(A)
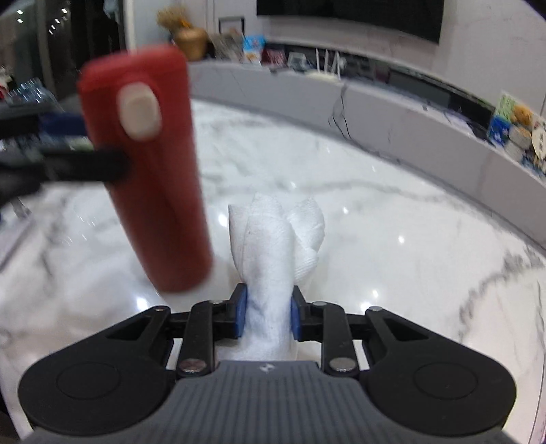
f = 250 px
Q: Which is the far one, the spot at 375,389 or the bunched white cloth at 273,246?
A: bunched white cloth at 273,246
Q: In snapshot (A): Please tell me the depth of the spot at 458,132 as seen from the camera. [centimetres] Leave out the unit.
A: 92.2
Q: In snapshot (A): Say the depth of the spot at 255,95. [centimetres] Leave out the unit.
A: 157.3
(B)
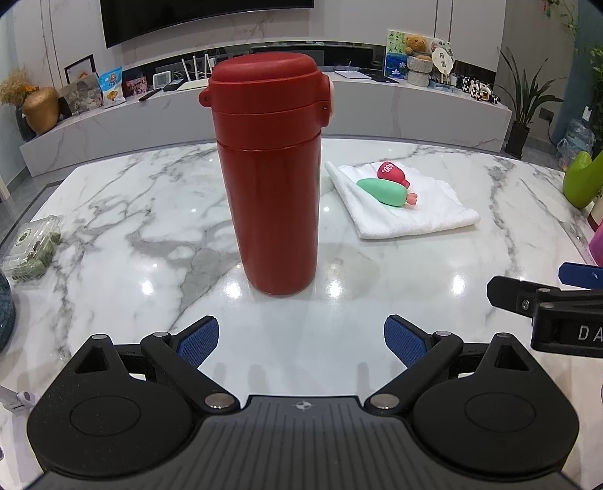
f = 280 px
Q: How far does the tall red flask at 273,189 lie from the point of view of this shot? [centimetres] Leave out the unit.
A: 15.8
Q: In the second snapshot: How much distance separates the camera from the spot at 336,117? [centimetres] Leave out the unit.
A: 132.2
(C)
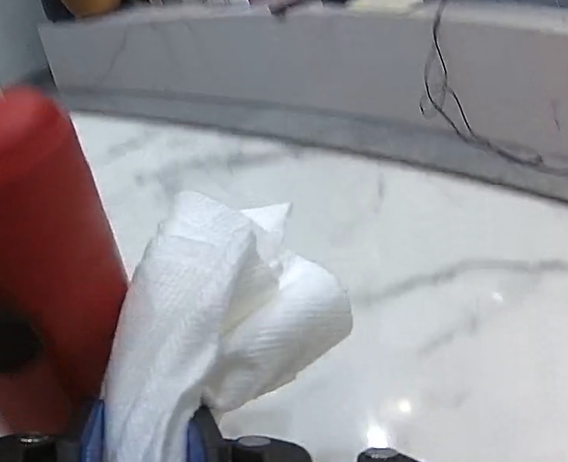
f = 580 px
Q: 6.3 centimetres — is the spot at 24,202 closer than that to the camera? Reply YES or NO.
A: NO
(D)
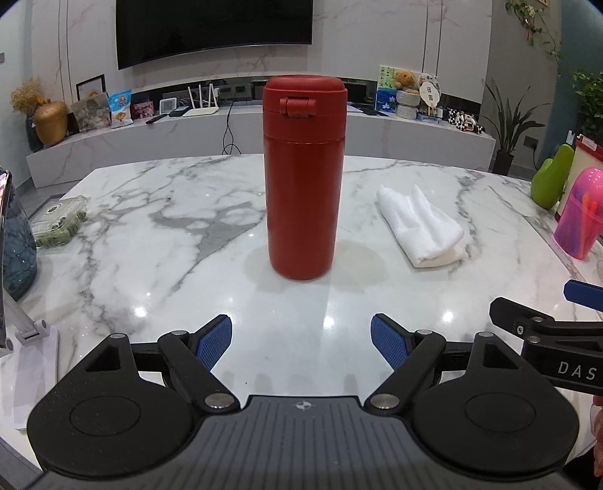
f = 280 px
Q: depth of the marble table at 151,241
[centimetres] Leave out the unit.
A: 30.8
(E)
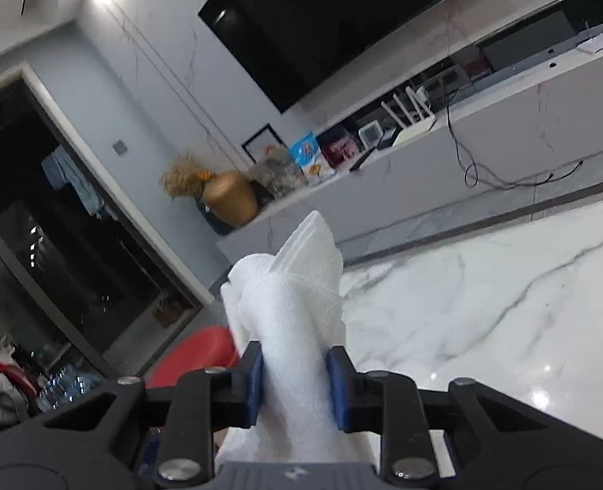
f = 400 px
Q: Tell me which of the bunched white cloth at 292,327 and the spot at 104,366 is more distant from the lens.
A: spot at 104,366
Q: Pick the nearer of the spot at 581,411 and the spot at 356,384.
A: spot at 356,384
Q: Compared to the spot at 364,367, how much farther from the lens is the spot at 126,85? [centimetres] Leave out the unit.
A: 214.1
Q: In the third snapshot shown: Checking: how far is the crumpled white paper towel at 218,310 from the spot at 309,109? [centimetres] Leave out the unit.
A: 164.5
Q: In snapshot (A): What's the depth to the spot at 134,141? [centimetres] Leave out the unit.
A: 10.6
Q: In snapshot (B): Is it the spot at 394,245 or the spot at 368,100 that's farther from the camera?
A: spot at 368,100
